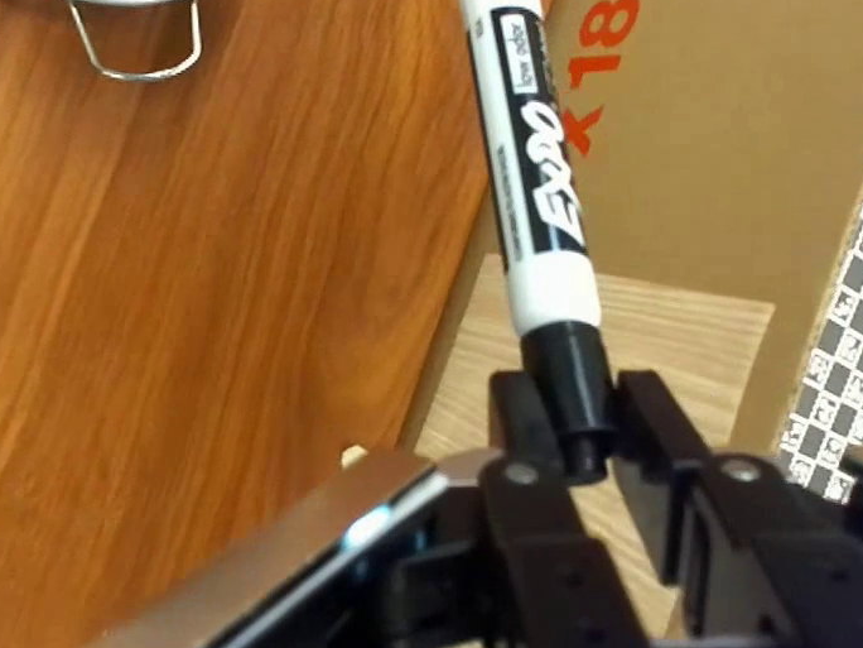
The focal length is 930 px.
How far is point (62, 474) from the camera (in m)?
0.33
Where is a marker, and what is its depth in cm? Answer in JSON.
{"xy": [554, 298], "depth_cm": 17.2}
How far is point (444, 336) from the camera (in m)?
0.39
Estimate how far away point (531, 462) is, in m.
0.13
